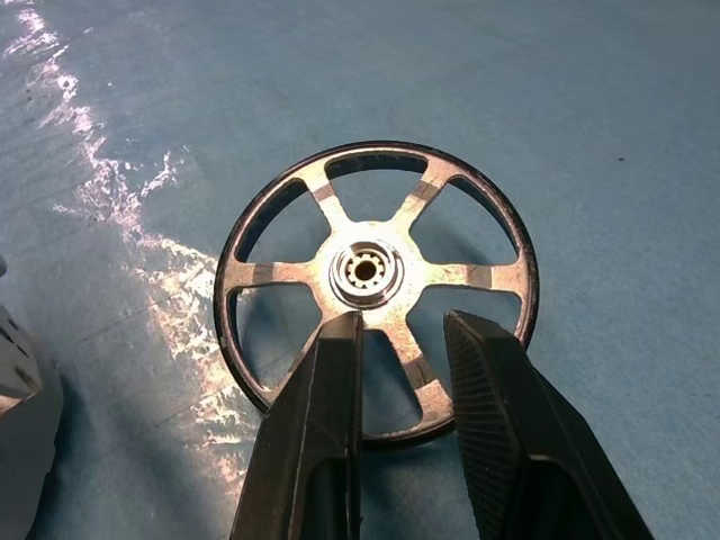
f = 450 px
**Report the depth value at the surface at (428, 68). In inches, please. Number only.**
8.6

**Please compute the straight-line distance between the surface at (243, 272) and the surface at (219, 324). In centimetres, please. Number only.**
1.5

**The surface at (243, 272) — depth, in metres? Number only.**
0.119

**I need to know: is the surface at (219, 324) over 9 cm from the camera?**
yes

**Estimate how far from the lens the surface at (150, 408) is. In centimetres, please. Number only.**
12.4

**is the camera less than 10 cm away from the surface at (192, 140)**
no

